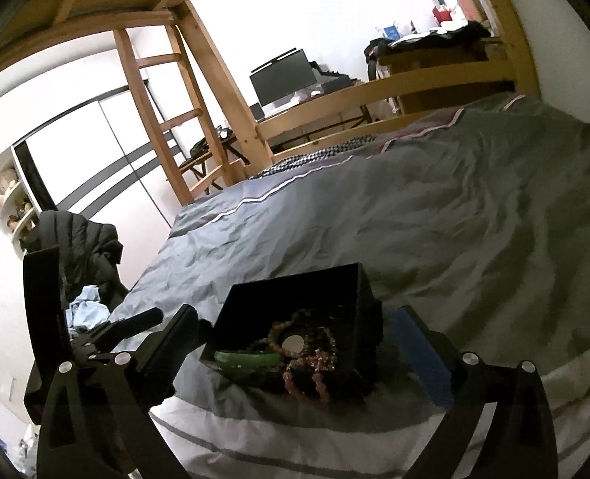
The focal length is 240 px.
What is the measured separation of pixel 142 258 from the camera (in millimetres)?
1934

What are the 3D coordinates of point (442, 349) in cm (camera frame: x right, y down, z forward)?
(5.4, 4.0, 7.0)

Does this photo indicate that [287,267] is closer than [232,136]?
Yes

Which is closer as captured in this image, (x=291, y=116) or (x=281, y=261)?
(x=281, y=261)

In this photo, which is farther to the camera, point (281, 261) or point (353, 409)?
point (281, 261)

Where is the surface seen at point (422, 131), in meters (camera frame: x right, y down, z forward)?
(0.268, -0.228, 0.419)

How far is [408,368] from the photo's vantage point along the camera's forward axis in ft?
0.570

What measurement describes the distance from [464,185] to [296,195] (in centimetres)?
33.7

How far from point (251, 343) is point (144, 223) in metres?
2.219

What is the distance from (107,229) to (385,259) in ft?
5.133

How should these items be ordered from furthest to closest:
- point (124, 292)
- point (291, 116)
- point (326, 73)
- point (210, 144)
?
1. point (326, 73)
2. point (124, 292)
3. point (210, 144)
4. point (291, 116)

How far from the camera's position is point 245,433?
18.5 centimetres

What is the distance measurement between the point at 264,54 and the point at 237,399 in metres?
2.290

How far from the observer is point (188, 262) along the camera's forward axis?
52.3 centimetres

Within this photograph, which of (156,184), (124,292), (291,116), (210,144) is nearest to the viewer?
(291,116)

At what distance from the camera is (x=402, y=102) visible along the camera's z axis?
68.4 cm

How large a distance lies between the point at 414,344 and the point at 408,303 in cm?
16.3

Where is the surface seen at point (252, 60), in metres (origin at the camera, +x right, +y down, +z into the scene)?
(-0.387, -1.602, 1.690)

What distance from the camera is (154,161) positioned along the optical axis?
2139mm

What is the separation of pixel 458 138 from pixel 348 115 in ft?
5.257

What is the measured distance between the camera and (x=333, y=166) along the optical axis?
1.707 feet

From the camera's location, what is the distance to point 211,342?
24.5cm

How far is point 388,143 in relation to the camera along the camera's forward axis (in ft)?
1.482
